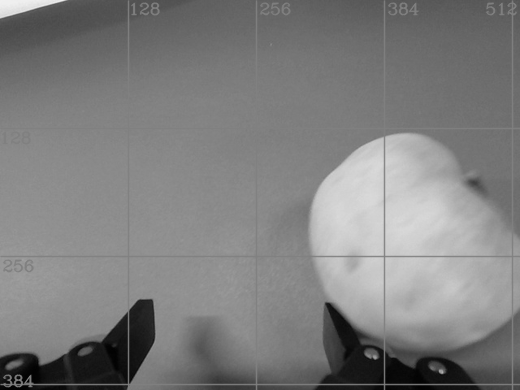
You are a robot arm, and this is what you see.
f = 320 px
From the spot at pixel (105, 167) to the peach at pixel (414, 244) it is 216 mm.
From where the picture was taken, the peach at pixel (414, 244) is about 115 mm away.
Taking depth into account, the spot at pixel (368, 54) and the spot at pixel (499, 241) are 149 mm apart.
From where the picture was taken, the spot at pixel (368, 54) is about 212 mm away.
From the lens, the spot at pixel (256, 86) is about 227 mm away.
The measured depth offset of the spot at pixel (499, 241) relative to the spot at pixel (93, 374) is 20 mm.
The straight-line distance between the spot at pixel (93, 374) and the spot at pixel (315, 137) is 161 mm.
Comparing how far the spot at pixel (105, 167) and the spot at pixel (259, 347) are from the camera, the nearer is the spot at pixel (259, 347).
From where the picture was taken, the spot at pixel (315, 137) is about 197 mm away.
